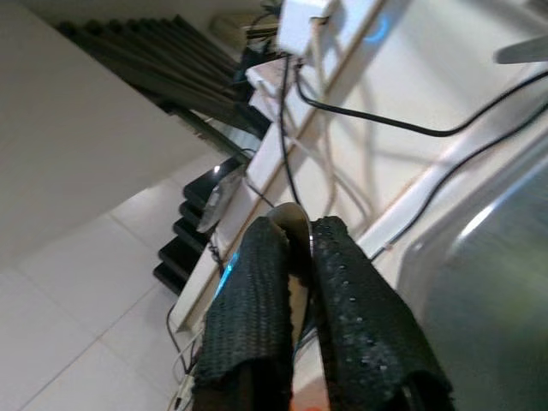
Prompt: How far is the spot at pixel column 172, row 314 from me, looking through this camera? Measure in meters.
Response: 0.878 m

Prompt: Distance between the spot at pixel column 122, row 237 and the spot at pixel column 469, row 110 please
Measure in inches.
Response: 36.9 in

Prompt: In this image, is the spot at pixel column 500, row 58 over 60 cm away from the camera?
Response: No

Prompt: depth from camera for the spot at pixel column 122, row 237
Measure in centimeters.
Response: 99.9 cm

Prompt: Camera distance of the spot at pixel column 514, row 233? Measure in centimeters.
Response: 30.8 cm

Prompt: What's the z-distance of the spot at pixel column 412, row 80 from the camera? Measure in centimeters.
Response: 40.2 cm

